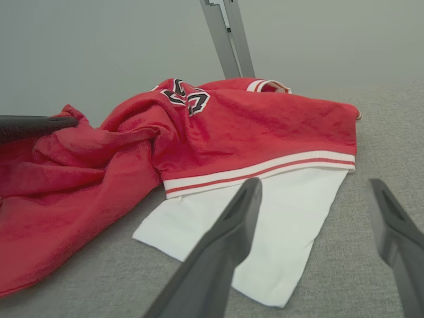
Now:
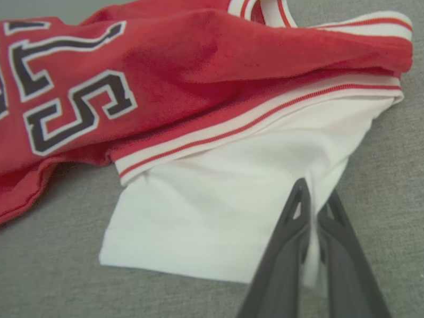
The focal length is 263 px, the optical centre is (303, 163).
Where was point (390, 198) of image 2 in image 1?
[347, 224]
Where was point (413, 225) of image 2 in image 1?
[359, 240]
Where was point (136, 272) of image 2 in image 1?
[172, 261]
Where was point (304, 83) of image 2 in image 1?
[300, 152]
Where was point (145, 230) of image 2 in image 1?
[184, 234]
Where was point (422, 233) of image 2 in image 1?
[364, 245]
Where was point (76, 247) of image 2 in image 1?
[127, 245]
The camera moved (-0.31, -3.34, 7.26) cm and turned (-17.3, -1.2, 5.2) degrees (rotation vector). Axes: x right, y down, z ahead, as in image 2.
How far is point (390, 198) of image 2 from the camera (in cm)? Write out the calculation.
In image 1: (347, 224)
Lens distortion: small
Without the rotation = (347, 224) rotated by (17.3, 1.2, -5.2) degrees = (353, 139)
Disparity in y = 139 - 198 = -59 px
Pixels from centre = 139 - 163 = -24 px
Depth = (focal length * move down - pixels from centre * move ahead) / disparity = (263 * (-3.34) - (-24) * 7.26) / (-59) = (-878.42 - (-174.24)) / (-59) = -704.18 / (-59) = 11.9 cm
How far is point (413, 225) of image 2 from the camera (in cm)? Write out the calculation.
In image 1: (359, 240)
Lens distortion: small
Without the rotation = (359, 240) rotated by (17.3, 1.2, -5.2) degrees = (366, 153)
Disparity in y = 153 - 225 = -72 px
Pixels from centre = 153 - 163 = -10 px
Depth = (focal length * move down - pixels from centre * move ahead) / disparity = (263 * (-3.34) - (-10) * 7.26) / (-72) = (-878.42 - (-72.6)) / (-72) = -805.82 / (-72) = 11.2 cm
